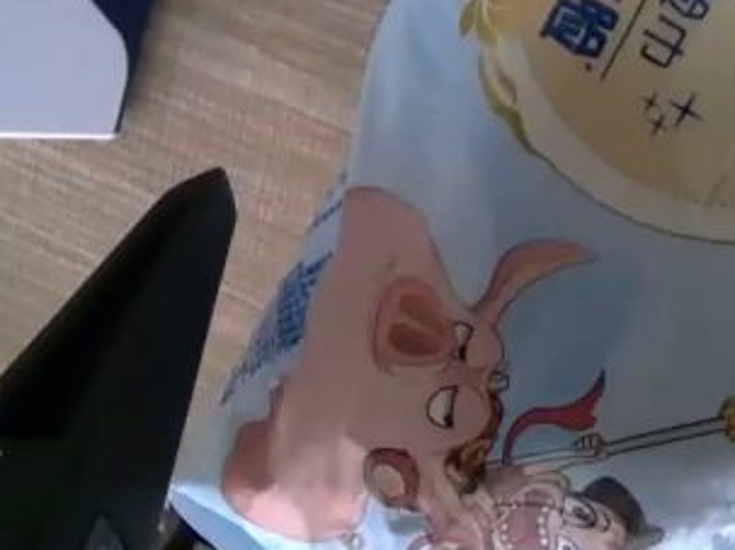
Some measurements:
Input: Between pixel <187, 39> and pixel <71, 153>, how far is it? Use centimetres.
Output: About 5.0 centimetres
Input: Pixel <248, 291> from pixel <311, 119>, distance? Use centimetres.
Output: About 5.0 centimetres
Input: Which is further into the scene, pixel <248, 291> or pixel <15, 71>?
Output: Pixel <248, 291>
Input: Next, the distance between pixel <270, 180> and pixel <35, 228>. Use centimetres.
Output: About 7.9 centimetres
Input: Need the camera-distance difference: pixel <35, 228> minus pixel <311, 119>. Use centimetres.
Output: About 4.2 centimetres
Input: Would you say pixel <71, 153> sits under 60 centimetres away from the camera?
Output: Yes
